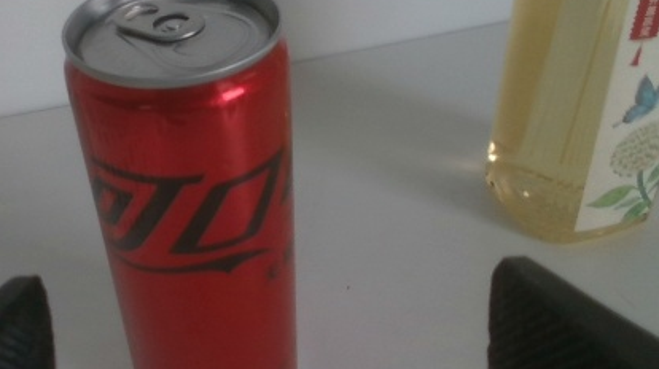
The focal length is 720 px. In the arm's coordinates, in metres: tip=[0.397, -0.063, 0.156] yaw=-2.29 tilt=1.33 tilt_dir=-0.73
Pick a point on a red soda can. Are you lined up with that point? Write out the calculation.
Red soda can: at (185, 193)
Spot straight below the gripper: below the picture
Error right in the picture ~ -0.020 m
Error up in the picture ~ 0.052 m
Picture right, in the arm's axes = (cos(yaw), sin(yaw)) = (cos(-2.29), sin(-2.29)) = (-0.659, -0.752)
Picture up, in the arm's axes = (-sin(yaw), cos(yaw)) = (0.752, -0.659)
Move = error right * picture right + error up * picture up = -0.020 * (-0.659, -0.752) + 0.052 * (0.752, -0.659) = (0.052, -0.019) m
Target = tip + move = (0.397, -0.063) + (0.052, -0.019) = (0.449, -0.082) m
Distance to move = sqrt(0.052**2 + (-0.019)**2) = 0.055 m
Lined up (within 0.02 m)? 0.055 >= 0.02, so no
